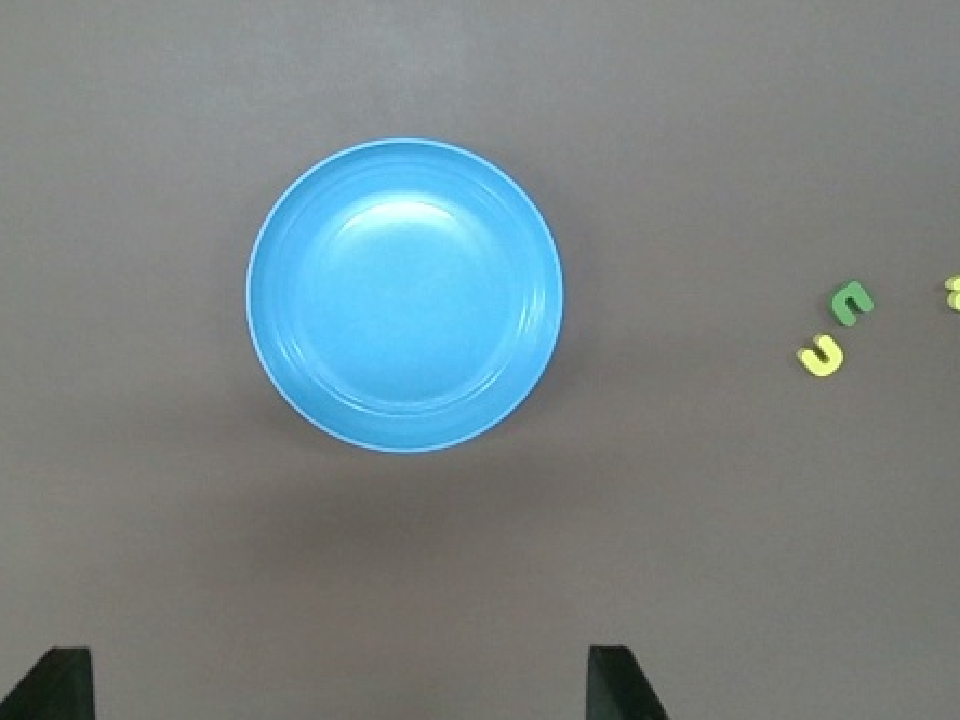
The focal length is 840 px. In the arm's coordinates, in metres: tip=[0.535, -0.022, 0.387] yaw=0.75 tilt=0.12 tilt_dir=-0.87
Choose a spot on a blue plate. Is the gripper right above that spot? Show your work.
Blue plate: at (405, 273)
Spot straight below the gripper: (383, 323)
Gap right in the image ≈ 0.014 m
Gap up in the image ≈ 0.032 m
Image right, in the arm's axes = (cos(yaw), sin(yaw)) = (cos(0.75), sin(0.75)) = (0.732, 0.682)
Image up, in the arm's axes = (-sin(yaw), cos(yaw)) = (-0.682, 0.732)
Move = gap right · image right + gap up · image up = 0.014 · (0.732, 0.682) + 0.032 · (-0.682, 0.732) = (-0.012, 0.033) m
New position = tip + move = (0.535, -0.022) + (-0.012, 0.033) = (0.523, 0.011) m
Distance to move = √((-0.012)² + 0.033²) = 0.035 m
Lined up (within 0.02 m)? 0.035 ≥ 0.02, so no
